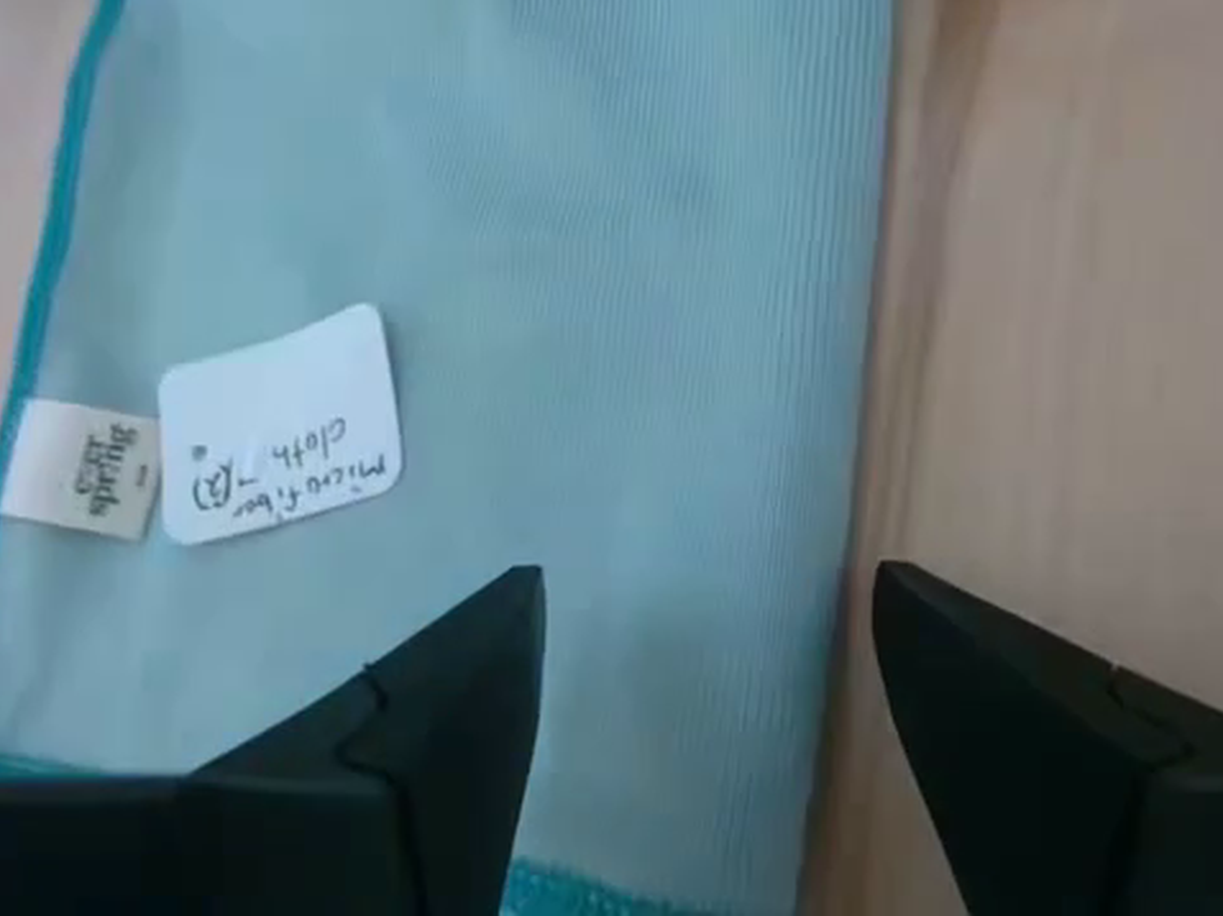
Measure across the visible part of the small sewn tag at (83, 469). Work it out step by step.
Actual size ≈ 2.5 cm
Opposite edges: (73, 527), (95, 411)
Size in the image = √((95 − 73)² + (527 − 411)²) = 118 px
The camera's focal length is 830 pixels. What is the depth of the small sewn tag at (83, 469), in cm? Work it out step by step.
Distance from the camera = focal length × actual size ÷ size in the image = 830 × 2.5 ÷ 118 = 17.6 cm
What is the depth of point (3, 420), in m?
0.19
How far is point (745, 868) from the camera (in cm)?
11.0
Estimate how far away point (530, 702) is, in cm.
9.5
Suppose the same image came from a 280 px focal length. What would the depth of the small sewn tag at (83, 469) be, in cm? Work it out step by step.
Distance from the camera = focal length × actual size ÷ size in the image = 280 × 2.5 ÷ 118 = 5.9 cm
